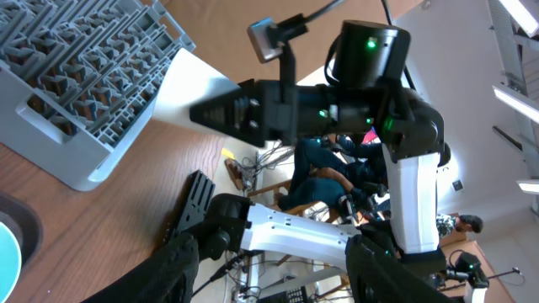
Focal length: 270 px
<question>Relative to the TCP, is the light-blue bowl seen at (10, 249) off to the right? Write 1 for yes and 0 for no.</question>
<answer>0</answer>
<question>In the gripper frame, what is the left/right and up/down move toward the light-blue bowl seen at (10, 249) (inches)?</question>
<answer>left 10.2 inches, down 5.3 inches</answer>
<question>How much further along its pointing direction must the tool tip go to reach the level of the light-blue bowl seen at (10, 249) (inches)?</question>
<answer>5.1 inches</answer>
